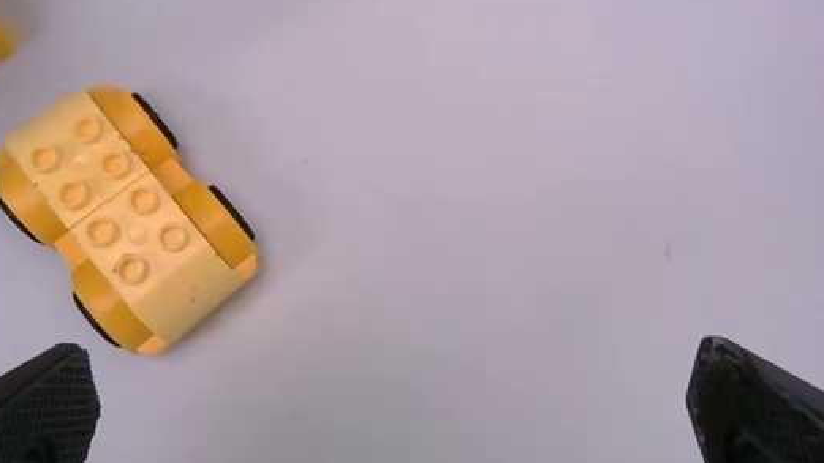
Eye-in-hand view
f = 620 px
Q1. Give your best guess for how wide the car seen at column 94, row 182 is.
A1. about 5.1 cm

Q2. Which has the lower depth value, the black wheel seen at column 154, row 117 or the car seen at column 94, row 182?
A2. the car

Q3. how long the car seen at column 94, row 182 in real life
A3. about 9.0 cm

